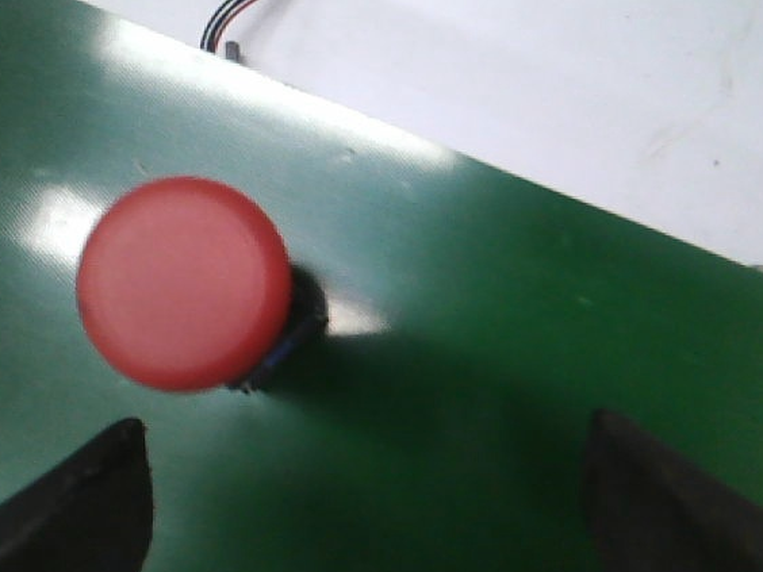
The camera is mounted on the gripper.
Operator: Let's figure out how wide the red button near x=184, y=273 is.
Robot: Roughly 2.9 centimeters
